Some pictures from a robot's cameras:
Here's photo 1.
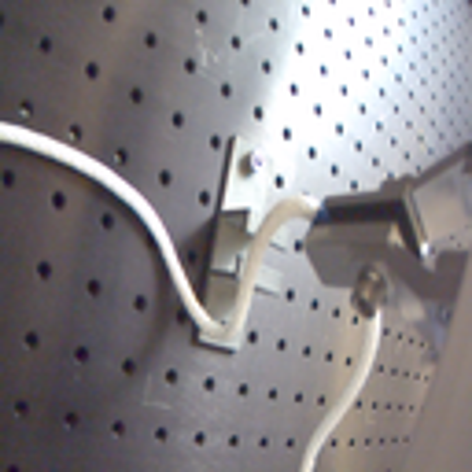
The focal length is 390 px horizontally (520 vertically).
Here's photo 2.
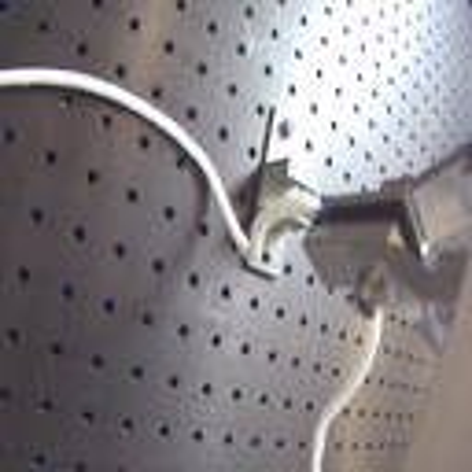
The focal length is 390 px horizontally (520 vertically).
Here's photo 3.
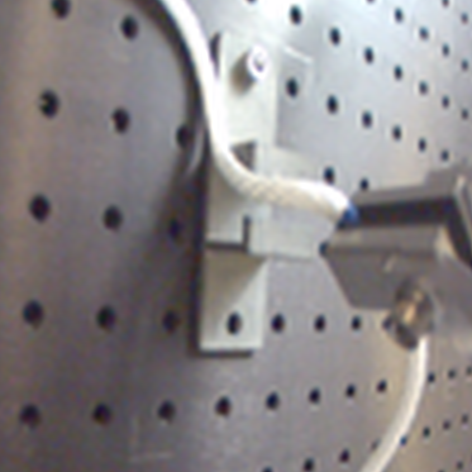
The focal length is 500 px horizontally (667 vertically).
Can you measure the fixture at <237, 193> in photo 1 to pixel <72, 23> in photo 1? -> The fixture at <237, 193> in photo 1 and pixel <72, 23> in photo 1 sit about 11.4 centimetres from each other.
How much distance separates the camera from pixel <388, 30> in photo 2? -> The camera sees pixel <388, 30> in photo 2 at a depth of 37.0 centimetres.
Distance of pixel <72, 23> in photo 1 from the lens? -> The scene depth at pixel <72, 23> in photo 1 is 16.5 centimetres.
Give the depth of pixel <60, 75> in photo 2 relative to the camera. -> Along the camera's viewing axis, pixel <60, 75> in photo 2 is 18.4 centimetres out.
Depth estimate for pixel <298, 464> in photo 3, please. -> The camera sees pixel <298, 464> in photo 3 at a depth of 21.5 centimetres.
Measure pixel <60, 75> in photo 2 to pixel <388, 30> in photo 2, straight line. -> Measured in 3D, the distance from pixel <60, 75> in photo 2 to pixel <388, 30> in photo 2 is 33.0 centimetres.
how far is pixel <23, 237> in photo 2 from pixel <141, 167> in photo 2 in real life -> Between pixel <141, 167> in photo 2 and pixel <23, 237> in photo 2, the distance is 7.5 centimetres.
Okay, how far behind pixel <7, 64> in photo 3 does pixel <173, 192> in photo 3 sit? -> The range offset of pixel <173, 192> in photo 3 beyond pixel <7, 64> in photo 3 is 3.6 centimetres.
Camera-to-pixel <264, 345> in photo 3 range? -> Pixel <264, 345> in photo 3 sits 20.2 centimetres from the camera.
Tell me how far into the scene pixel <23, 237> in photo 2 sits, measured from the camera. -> The camera sees pixel <23, 237> in photo 2 at a depth of 18.2 centimetres.
